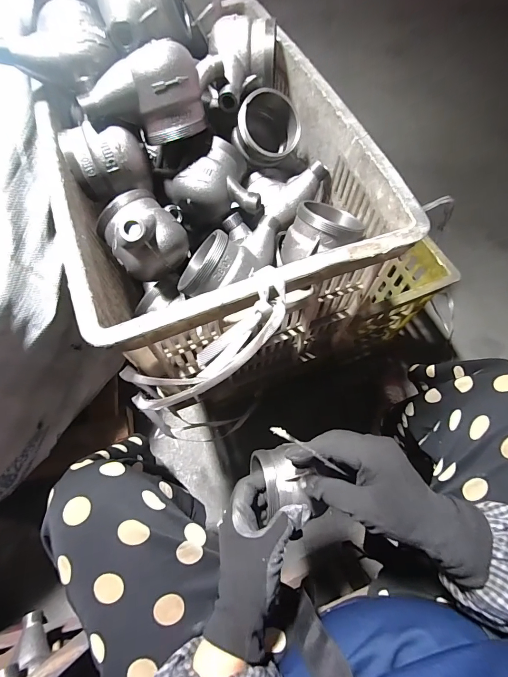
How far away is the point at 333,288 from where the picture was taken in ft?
1.197

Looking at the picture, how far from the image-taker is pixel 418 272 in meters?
0.692

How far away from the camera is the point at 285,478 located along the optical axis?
1.162 ft

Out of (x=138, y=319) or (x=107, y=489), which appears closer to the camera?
(x=138, y=319)

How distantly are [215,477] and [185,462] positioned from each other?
0.078m

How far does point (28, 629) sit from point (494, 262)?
4.370 feet

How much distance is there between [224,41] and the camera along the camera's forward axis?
397mm

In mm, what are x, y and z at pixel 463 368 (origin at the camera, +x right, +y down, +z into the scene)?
(330, 47, 524)

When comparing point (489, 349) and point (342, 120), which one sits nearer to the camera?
point (342, 120)

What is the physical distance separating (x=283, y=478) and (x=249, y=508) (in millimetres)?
46

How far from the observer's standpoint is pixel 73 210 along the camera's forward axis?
322 mm

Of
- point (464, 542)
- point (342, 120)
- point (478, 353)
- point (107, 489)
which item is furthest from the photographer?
point (478, 353)

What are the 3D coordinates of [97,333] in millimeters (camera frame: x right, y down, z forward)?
(-122, -4, 259)

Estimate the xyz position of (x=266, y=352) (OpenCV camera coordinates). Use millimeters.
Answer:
(17, 19, 459)

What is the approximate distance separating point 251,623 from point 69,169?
476mm

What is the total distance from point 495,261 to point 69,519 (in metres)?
1.209

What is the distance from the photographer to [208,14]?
411 millimetres

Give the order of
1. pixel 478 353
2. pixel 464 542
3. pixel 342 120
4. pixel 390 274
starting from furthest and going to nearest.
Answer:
pixel 478 353 > pixel 390 274 > pixel 342 120 > pixel 464 542

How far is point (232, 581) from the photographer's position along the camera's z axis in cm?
29.7

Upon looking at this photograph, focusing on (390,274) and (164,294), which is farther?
(390,274)

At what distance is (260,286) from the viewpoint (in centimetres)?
27.8

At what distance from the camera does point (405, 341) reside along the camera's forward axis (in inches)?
36.12

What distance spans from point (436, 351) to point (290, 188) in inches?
26.59
